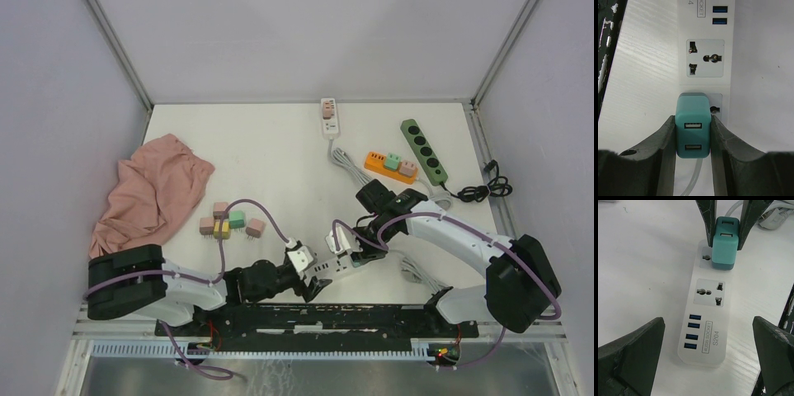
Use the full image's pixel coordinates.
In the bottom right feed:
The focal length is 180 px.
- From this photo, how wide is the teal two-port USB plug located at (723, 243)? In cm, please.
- 2.6 cm
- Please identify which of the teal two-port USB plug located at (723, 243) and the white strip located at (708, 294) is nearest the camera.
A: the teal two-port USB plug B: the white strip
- A
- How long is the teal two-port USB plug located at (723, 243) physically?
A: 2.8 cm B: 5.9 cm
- B
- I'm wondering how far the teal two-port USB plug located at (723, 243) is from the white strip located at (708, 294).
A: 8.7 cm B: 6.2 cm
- B
